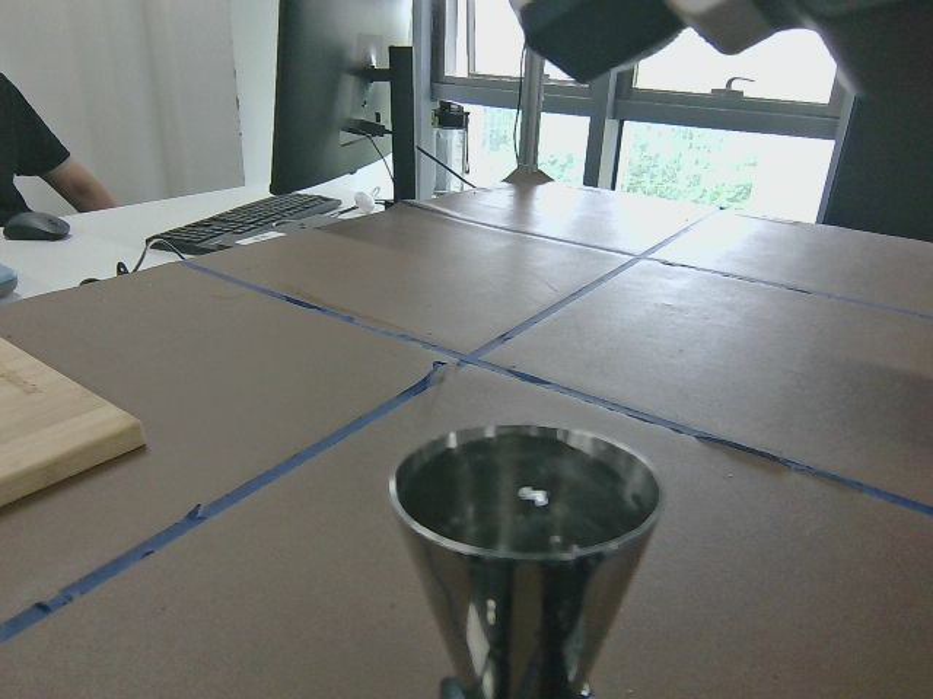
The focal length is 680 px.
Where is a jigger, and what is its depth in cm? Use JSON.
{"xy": [529, 520], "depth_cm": 13.9}
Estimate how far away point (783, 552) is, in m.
0.364
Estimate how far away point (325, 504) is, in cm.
38.4
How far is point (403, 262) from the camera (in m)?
0.809
